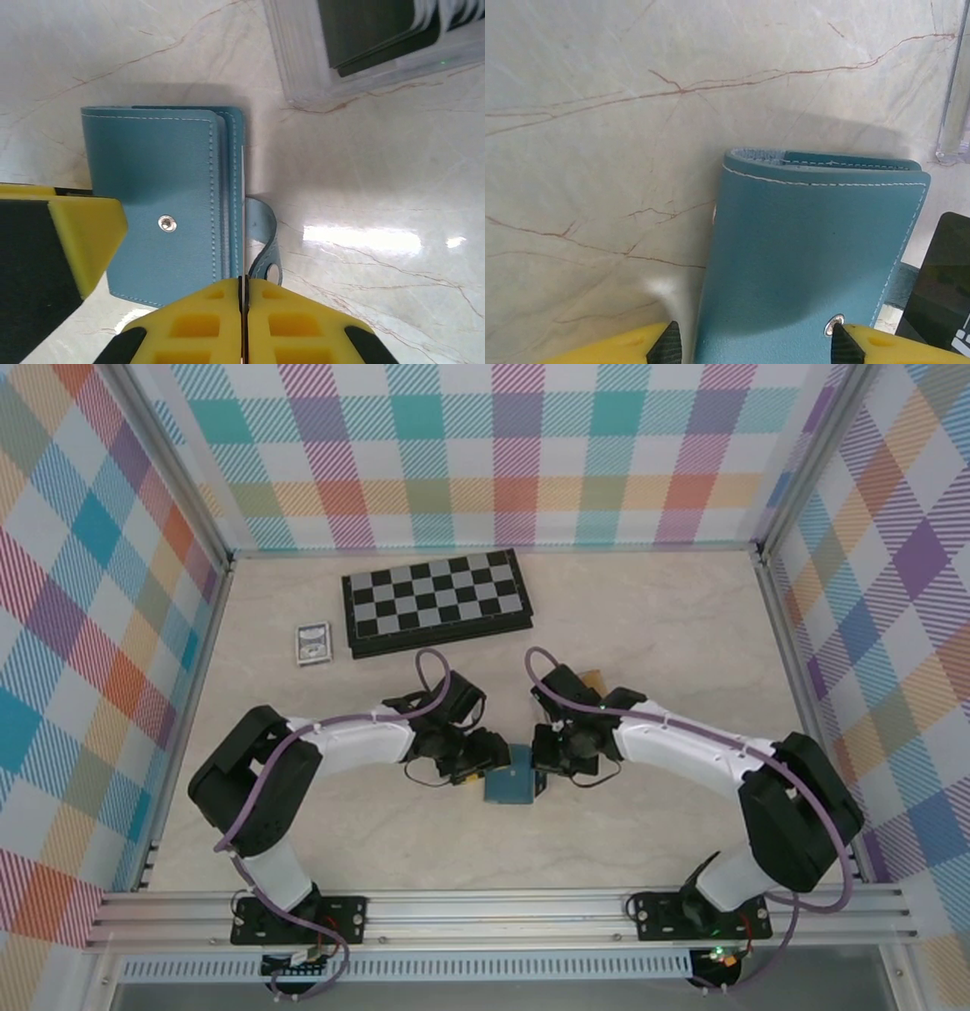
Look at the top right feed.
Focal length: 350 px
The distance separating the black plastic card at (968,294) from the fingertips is 7.7 centimetres.
